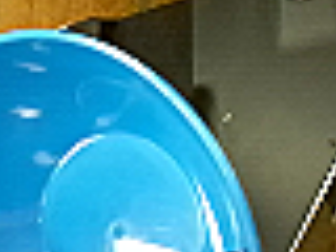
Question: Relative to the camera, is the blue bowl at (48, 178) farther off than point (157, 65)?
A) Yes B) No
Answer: B) No

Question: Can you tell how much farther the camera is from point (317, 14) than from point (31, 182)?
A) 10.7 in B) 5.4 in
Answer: A) 10.7 in

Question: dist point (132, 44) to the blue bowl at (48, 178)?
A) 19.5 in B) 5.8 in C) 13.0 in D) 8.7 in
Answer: A) 19.5 in

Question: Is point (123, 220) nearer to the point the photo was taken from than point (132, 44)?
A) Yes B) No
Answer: A) Yes

